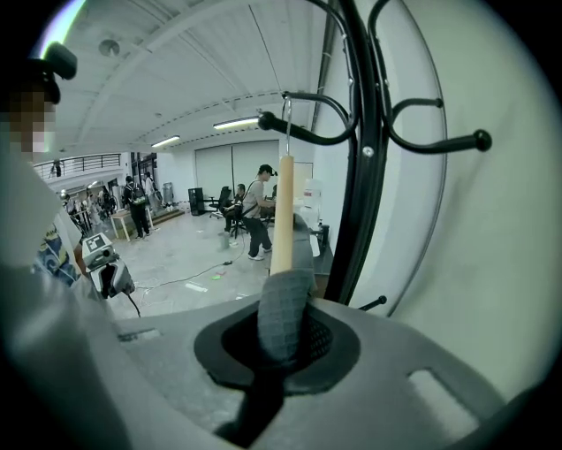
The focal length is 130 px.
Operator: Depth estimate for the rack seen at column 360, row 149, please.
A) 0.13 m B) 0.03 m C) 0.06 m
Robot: A) 0.13 m
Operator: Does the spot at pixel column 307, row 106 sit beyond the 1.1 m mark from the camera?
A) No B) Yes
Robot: B) Yes
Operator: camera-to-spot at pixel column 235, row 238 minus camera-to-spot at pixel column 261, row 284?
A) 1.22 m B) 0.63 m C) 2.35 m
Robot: A) 1.22 m
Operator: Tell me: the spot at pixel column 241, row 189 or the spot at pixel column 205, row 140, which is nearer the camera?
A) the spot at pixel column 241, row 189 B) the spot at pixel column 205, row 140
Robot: A) the spot at pixel column 241, row 189
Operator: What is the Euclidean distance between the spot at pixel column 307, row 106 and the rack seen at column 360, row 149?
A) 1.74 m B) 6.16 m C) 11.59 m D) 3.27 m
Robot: D) 3.27 m
